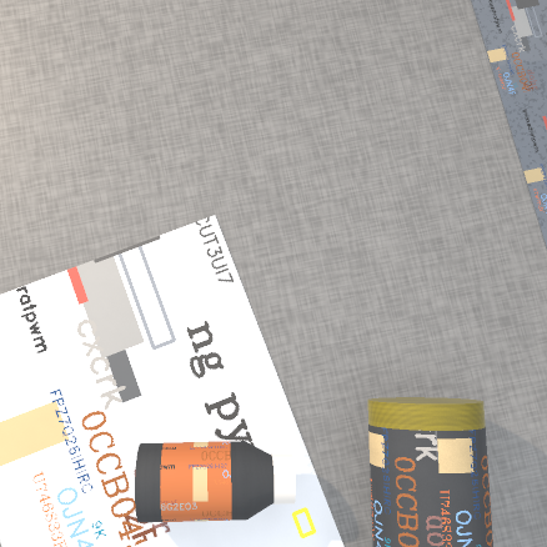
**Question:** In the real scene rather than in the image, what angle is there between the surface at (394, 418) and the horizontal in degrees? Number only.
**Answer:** 48

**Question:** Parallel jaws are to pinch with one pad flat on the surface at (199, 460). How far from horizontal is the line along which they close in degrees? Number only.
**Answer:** 49

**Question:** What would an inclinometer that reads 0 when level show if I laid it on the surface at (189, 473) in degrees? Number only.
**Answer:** 20

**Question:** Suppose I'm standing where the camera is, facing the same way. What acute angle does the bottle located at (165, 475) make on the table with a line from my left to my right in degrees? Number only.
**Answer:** 2

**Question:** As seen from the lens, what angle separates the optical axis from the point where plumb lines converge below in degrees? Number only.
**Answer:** 10

